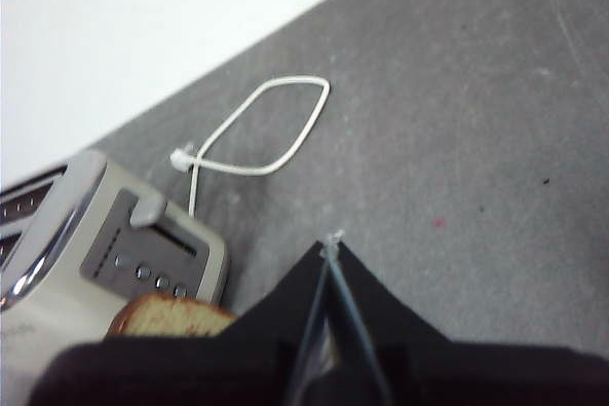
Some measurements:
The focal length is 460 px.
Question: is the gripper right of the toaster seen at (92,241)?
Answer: yes

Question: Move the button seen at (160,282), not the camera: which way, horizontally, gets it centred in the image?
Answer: right

